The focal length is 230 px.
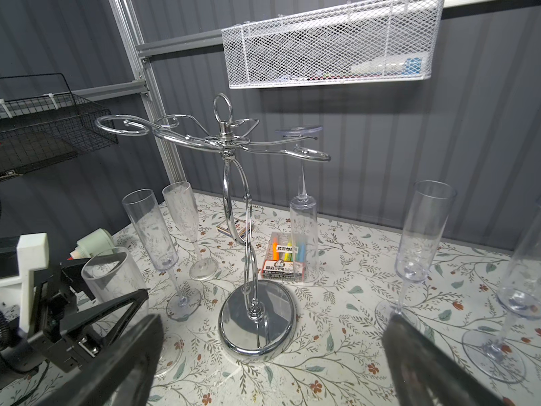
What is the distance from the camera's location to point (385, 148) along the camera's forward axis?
539 mm

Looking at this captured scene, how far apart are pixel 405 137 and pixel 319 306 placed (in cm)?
39.5

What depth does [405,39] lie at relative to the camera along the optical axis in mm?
349

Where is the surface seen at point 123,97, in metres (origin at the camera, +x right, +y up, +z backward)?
(-0.476, 0.320, -0.737)

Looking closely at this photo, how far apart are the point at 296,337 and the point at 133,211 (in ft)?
1.097

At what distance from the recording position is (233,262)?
56.8 centimetres

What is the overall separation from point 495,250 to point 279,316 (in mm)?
497

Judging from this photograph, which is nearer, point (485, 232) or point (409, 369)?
point (409, 369)

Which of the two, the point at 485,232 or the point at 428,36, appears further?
the point at 485,232

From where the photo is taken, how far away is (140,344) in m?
0.077

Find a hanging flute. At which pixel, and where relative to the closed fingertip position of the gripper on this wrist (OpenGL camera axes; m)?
(303, 225), offset (0.054, 0.013, -0.283)

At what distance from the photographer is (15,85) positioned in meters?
0.525

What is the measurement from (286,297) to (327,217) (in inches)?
12.42

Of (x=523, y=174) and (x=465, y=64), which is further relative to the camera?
(x=523, y=174)

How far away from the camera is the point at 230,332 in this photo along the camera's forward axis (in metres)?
0.404

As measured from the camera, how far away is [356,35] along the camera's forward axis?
0.391m

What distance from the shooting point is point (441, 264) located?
1.598 ft

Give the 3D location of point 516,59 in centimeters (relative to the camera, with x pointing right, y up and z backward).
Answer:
(41.7, 22.6, -37.3)
